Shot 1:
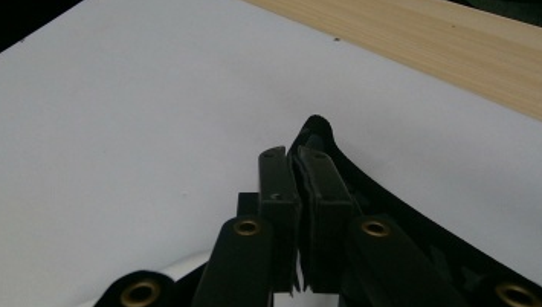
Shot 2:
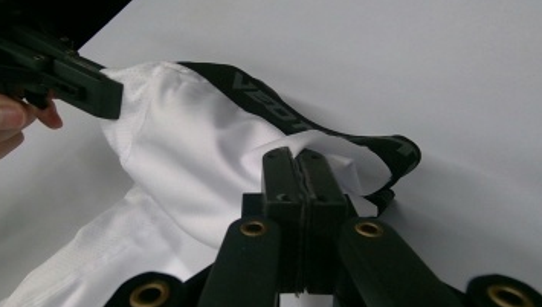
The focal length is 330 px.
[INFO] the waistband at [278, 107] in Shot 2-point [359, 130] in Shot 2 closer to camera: The waistband at [278, 107] in Shot 2.
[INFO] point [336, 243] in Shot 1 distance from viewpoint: 7.8 centimeters.
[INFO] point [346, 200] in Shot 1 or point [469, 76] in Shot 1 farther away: Point [469, 76] in Shot 1.
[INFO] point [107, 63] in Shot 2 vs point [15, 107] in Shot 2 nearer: Point [15, 107] in Shot 2.
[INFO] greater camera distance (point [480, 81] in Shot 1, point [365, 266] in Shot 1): Point [480, 81] in Shot 1.
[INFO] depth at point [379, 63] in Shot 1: 18.6 centimeters.
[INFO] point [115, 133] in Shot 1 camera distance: 18.0 centimeters.
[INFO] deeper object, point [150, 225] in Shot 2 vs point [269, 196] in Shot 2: Point [150, 225] in Shot 2.
